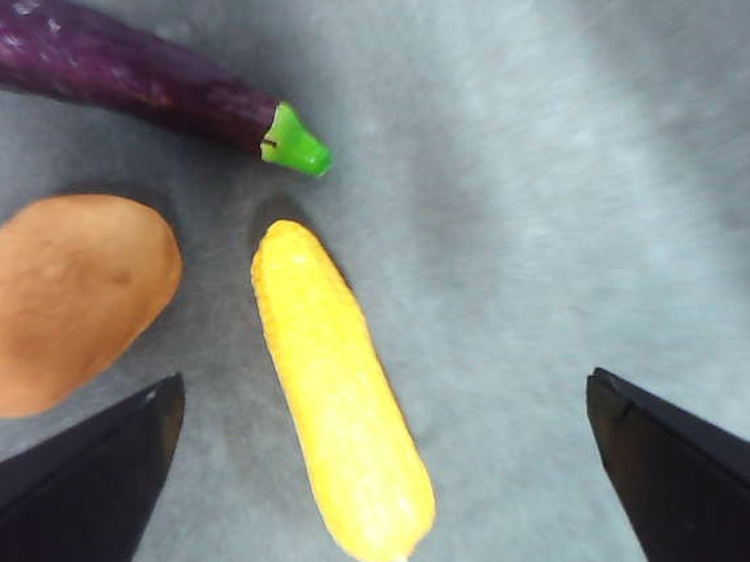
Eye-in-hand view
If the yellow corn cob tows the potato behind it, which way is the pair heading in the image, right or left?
Right
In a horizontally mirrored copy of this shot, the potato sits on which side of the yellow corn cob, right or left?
Right
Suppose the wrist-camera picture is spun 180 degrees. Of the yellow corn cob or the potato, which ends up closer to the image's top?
The yellow corn cob
